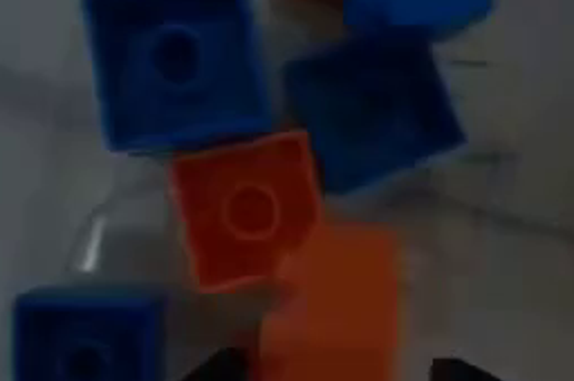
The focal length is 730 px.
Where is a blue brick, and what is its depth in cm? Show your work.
Location: (169, 21)
Endpoints: (98, 72), (257, 46)
Size in the image = sqrt((257 - 98)**2 + (72 - 46)**2) = 161 px
True size ~ 3.1 cm
Distance = focal length * true size / size in the image = 730 * 3.1 / 161 = 14.1 cm
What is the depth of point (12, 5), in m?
0.186
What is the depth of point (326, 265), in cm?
15.7
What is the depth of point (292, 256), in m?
0.160
